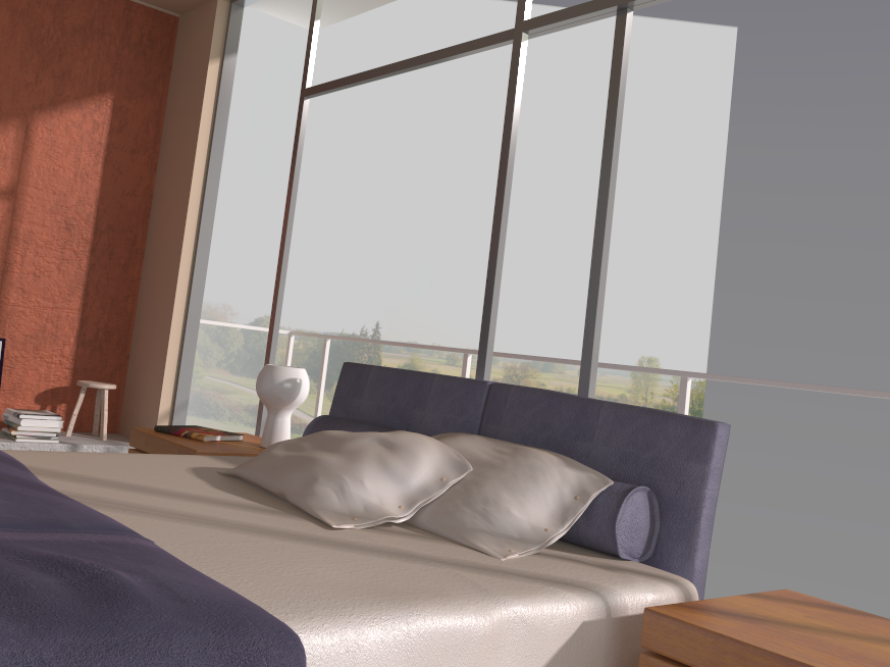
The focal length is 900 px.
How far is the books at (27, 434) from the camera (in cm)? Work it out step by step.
Edge pixels: (3, 432), (58, 438)
Real size: about 32.4 cm
Apparent size = sqrt((58 - 3)^2 + (438 - 432)^2) = 55 px
Depth = focal length * real size / apparent size = 900 * 32.4 / 55 = 530.2 cm
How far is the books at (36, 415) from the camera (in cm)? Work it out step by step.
Edge pixels: (3, 413), (62, 417)
Real size: about 34.6 cm
Apparent size = sqrt((62 - 3)^2 + (417 - 413)^2) = 59 px
Depth = focal length * real size / apparent size = 900 * 34.6 / 59 = 527.8 cm
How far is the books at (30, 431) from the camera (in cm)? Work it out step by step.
Edge pixels: (7, 428), (59, 434)
Real size: about 30.5 cm
Apparent size = sqrt((59 - 7)^2 + (434 - 428)^2) = 52 px
Depth = focal length * real size / apparent size = 900 * 30.5 / 52 = 527.9 cm
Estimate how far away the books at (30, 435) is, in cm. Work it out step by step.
Edge pixels: (1, 432), (58, 440)
Real size: about 33.8 cm
Apparent size = sqrt((58 - 1)^2 + (440 - 432)^2) = 58 px
Depth = focal length * real size / apparent size = 900 * 33.8 / 58 = 524.5 cm
